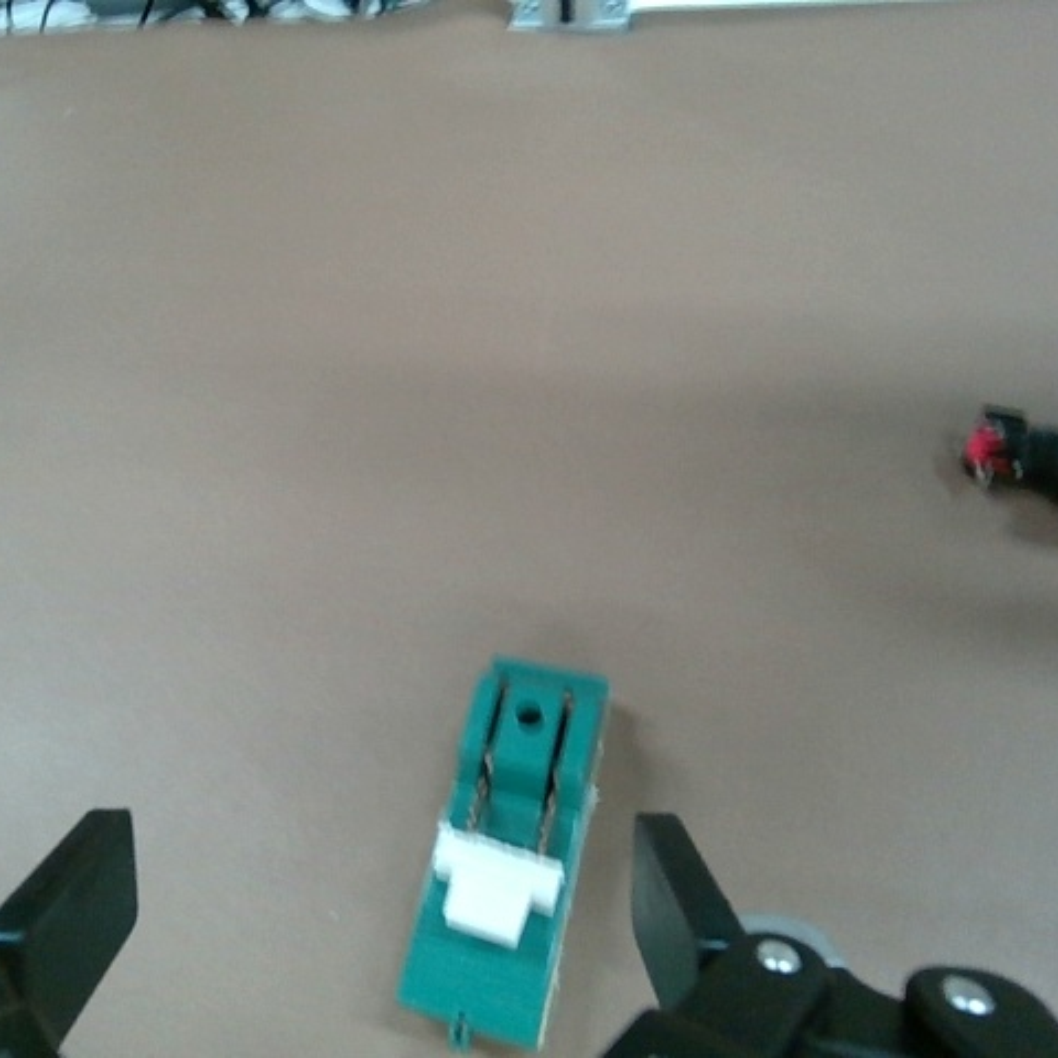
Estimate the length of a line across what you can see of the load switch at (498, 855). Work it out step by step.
Physical size ≈ 4.4 cm
Edge pixels: (437, 841), (577, 873)
Apparent size = √((577 − 437)² + (873 − 841)²) = 144 px
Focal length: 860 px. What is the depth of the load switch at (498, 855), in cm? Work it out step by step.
Depth = focal length × physical size ÷ apparent size = 860 × 4.4 ÷ 144 = 26.3 cm
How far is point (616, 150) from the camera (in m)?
0.507
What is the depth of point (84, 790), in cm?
32.9
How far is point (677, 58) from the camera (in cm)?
55.1
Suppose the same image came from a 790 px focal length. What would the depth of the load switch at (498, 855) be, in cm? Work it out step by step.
Depth = focal length × physical size ÷ apparent size = 790 × 4.4 ÷ 144 = 24.1 cm
